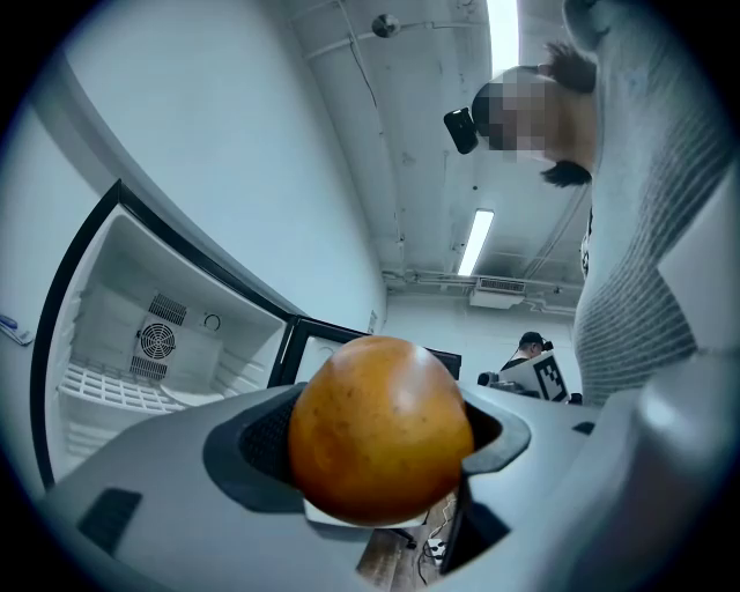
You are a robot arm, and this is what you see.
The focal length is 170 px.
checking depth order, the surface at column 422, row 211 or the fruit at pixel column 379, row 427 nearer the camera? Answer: fruit at pixel column 379, row 427
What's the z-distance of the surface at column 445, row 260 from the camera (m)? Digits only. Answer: 2.87
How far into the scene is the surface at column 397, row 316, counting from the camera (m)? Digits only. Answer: 3.51
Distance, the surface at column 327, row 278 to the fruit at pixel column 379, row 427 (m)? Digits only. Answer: 1.69
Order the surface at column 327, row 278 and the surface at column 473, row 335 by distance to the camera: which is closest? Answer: surface at column 327, row 278
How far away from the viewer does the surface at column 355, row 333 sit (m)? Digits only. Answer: 0.39
